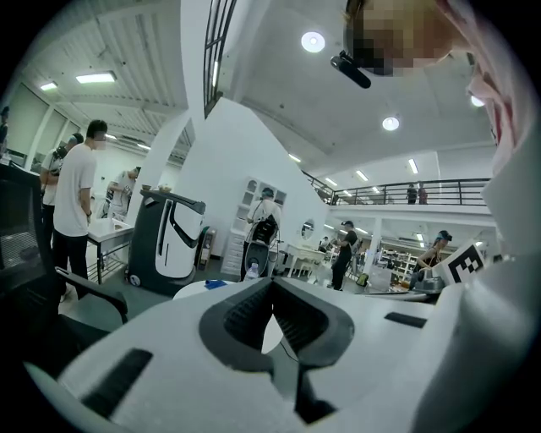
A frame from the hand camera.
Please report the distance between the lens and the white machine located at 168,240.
1.01 m
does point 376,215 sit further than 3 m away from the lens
Yes
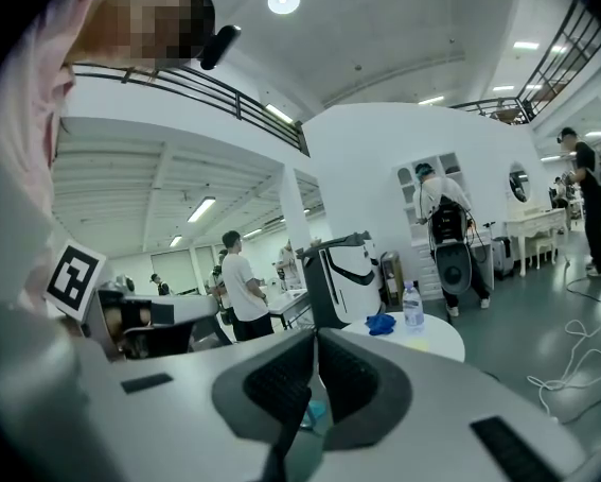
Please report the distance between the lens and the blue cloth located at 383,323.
0.51 m
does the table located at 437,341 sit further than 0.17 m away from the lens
Yes
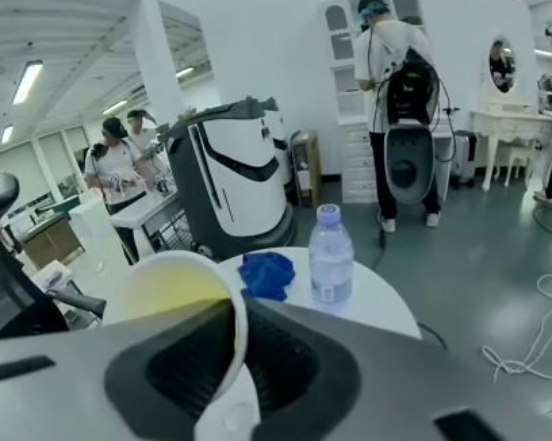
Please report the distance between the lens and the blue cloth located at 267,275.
0.39 m
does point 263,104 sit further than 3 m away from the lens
No
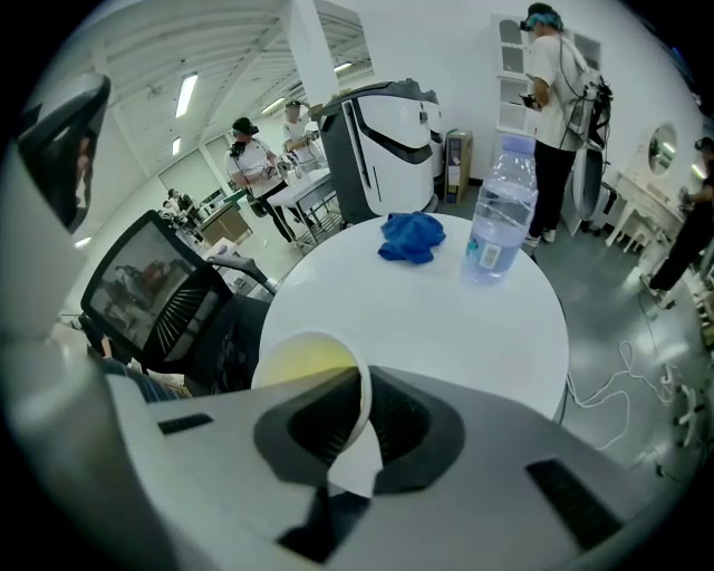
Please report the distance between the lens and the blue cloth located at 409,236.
0.26 m
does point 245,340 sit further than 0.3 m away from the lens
Yes
